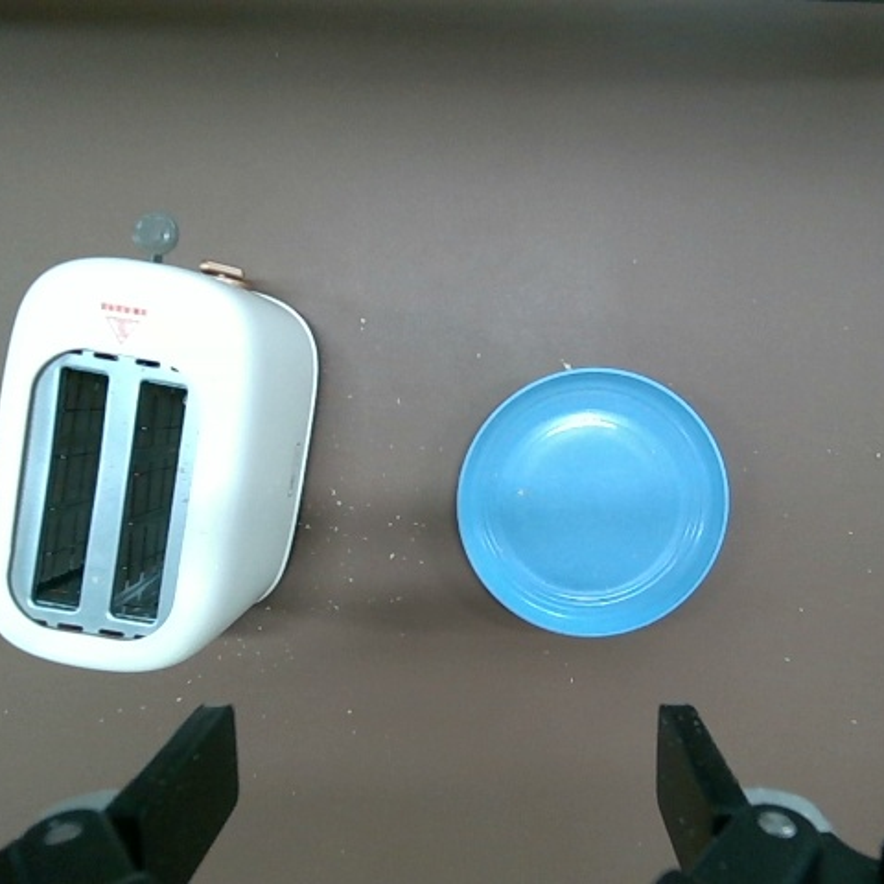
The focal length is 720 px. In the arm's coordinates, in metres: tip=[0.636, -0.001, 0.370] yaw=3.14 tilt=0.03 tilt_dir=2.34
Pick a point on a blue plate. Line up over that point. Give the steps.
Blue plate: pixel (592, 507)
Going straight down, the gripper lands at: (471, 483)
Offset right in the image ≈ 0.089 m
Offset up in the image ≈ -0.023 m
Image right, in the arm's axes = (cos(yaw), sin(yaw)) = (cos(3.14), sin(3.14)) = (-1.000, 0.002)
Image up, in the arm's axes = (-sin(yaw), cos(yaw)) = (-0.002, -1.000)
Move = offset right * image right + offset up * image up = 0.089 * (-1.000, 0.002) + (-0.023) * (-0.002, -1.000) = (-0.089, 0.023) m
New position = tip + move = (0.636, -0.001) + (-0.089, 0.023) = (0.547, 0.022) m
Distance to move = sqrt((-0.089)^2 + 0.023^2) = 0.092 m
Lined up already (within 0.02 m)? 0.092 >= 0.02, so no
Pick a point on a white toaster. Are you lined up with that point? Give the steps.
White toaster: pixel (142, 468)
Going straight down, the gripper lands at: (471, 483)
Offset right in the image ≈ -0.176 m
Offset up in the image ≈ 0.032 m
Image right, in the arm's axes = (cos(yaw), sin(yaw)) = (cos(3.14), sin(3.14)) = (-1.000, 0.002)
Image up, in the arm's axes = (-sin(yaw), cos(yaw)) = (-0.002, -1.000)
Move = offset right * image right + offset up * image up = -0.176 * (-1.000, 0.002) + 0.032 * (-0.002, -1.000) = (0.176, -0.032) m
New position = tip + move = (0.636, -0.001) + (0.176, -0.032) = (0.812, -0.033) m
Distance to move = sqrt(0.176^2 + (-0.032)^2) = 0.179 m
Lined up (within 0.02 m)? 0.179 >= 0.02, so no
